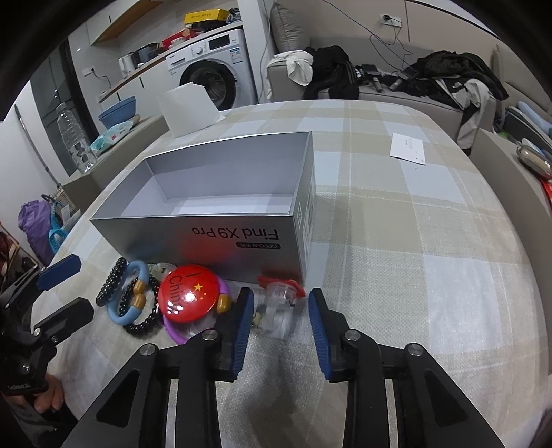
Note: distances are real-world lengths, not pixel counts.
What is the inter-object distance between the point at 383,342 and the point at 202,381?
10.0cm

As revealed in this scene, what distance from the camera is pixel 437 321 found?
10.3 cm

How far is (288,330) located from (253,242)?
0.191ft

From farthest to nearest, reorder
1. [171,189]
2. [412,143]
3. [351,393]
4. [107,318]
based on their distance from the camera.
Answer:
[412,143], [171,189], [107,318], [351,393]

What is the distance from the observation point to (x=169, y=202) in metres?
0.23

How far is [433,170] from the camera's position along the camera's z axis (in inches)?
7.93

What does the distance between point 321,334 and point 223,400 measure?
75 mm

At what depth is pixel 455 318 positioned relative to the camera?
99 millimetres

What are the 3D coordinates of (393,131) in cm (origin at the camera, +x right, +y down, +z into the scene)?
(18.0, -17.4, 27.8)

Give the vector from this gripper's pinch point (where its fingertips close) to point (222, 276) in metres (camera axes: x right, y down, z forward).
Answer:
(-0.043, -0.010, 0.016)

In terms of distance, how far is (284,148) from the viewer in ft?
0.53

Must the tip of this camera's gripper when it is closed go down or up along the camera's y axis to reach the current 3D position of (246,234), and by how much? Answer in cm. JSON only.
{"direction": "up", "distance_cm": 3.9}

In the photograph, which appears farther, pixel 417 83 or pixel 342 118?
pixel 417 83

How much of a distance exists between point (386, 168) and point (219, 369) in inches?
9.49

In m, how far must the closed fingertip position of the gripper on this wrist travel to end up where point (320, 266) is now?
0.04

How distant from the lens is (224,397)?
95 mm

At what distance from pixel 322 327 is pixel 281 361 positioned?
0.04 m

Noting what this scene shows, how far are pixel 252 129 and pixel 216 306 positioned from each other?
328 mm

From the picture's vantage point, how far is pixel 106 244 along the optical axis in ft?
0.67

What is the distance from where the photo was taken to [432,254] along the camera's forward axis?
13.4 cm

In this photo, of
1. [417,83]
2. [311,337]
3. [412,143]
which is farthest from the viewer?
[417,83]

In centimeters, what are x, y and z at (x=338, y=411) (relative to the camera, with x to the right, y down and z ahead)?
(3.0, 9.2, 8.3)

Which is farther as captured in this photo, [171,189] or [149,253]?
[171,189]

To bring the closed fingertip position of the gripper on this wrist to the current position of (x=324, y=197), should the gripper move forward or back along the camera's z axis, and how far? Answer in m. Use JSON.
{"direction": "forward", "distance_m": 0.063}

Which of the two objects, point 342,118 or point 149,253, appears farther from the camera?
point 342,118

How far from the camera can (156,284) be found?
5.75 inches

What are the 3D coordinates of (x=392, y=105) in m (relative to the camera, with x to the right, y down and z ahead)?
(0.263, -0.320, 0.382)
